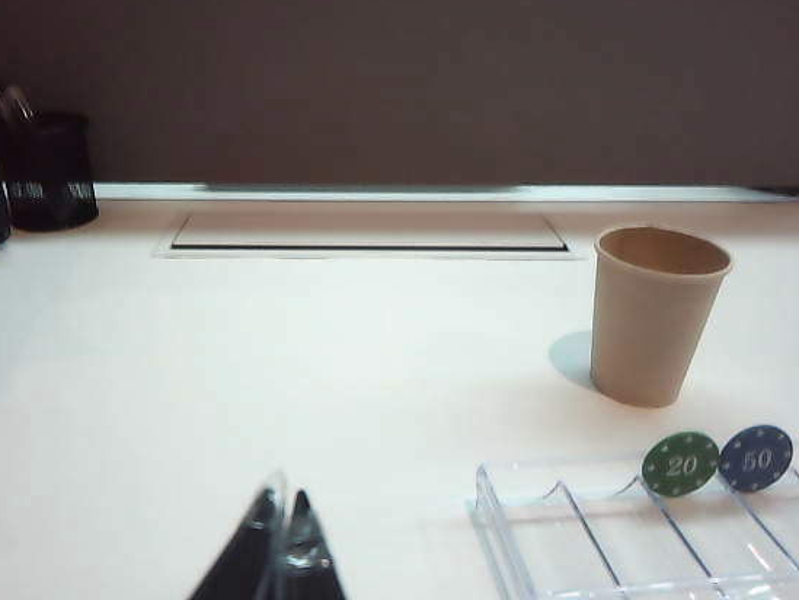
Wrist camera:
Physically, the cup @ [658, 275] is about 4 inches in length.
